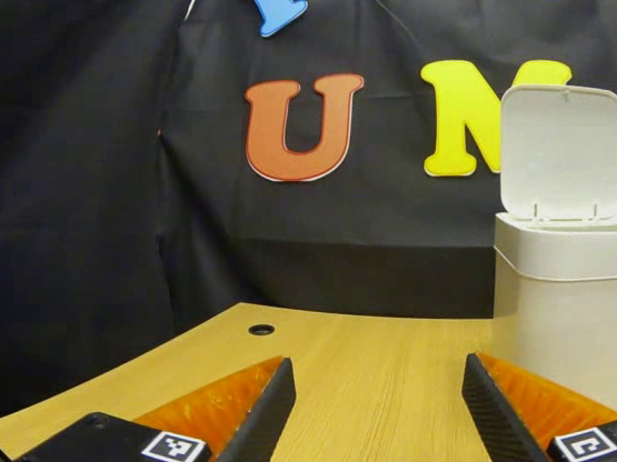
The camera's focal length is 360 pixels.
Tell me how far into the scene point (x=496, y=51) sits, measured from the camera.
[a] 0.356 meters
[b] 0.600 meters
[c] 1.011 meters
[b] 0.600 meters

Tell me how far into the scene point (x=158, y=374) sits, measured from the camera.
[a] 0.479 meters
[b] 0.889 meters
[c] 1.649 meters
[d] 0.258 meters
[a] 0.479 meters

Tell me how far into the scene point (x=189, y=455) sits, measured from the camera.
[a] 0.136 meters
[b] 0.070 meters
[b] 0.070 meters

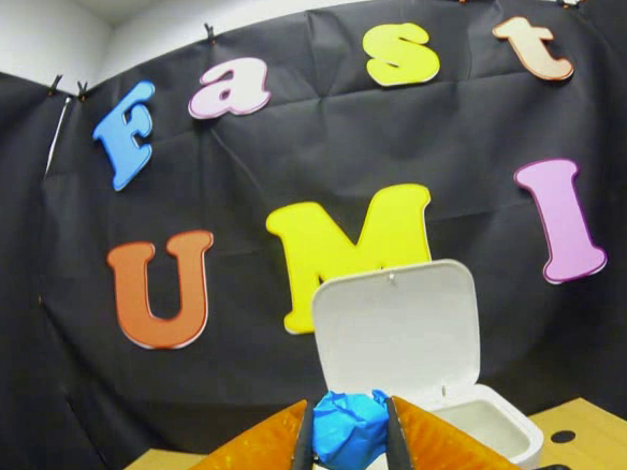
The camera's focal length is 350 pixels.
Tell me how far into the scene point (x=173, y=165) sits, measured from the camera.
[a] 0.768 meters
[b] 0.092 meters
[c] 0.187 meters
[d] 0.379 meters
[a] 0.768 meters

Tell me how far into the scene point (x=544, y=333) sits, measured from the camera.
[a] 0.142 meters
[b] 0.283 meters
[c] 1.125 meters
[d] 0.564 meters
[d] 0.564 meters

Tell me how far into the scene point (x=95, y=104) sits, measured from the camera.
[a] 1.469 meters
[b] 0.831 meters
[b] 0.831 meters

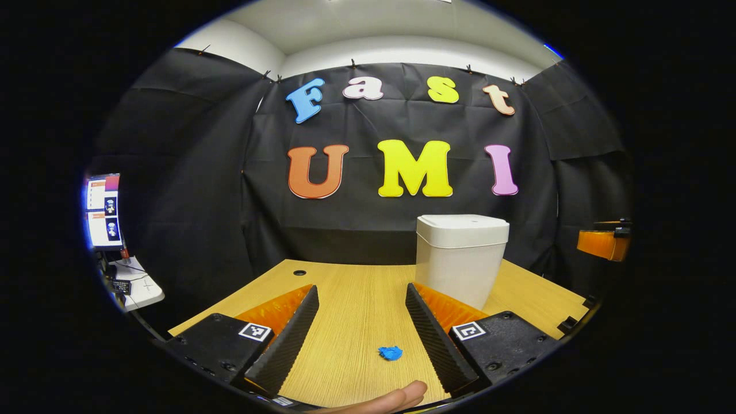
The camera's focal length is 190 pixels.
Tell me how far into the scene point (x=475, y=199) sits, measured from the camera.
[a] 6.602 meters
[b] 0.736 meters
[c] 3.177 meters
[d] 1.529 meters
[b] 0.736 meters

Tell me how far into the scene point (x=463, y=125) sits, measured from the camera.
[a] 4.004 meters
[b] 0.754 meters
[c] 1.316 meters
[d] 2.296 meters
[b] 0.754 meters

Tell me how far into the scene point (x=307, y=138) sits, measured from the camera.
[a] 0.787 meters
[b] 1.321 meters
[a] 0.787 meters

